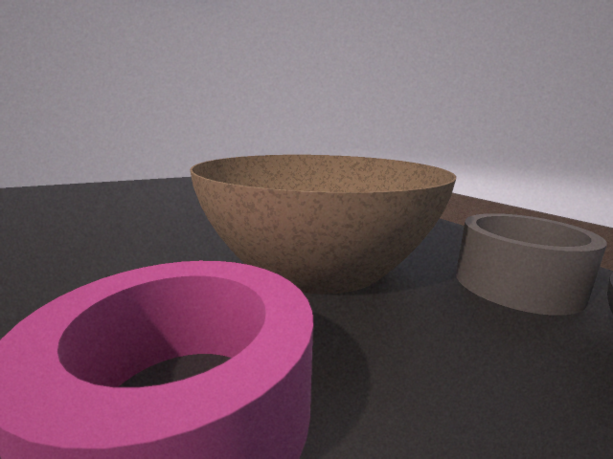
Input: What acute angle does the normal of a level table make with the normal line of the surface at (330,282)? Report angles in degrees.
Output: 52
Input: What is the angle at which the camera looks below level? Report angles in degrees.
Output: 18
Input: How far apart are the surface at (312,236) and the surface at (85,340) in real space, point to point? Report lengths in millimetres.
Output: 120
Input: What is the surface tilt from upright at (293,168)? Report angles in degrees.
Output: 14
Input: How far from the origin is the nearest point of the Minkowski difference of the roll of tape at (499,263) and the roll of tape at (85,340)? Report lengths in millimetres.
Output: 161
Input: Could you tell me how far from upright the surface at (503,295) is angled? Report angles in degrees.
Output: 0
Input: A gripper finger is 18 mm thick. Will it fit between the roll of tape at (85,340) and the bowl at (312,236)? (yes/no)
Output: Yes
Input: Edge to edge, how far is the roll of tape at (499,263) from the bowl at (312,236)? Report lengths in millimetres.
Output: 24
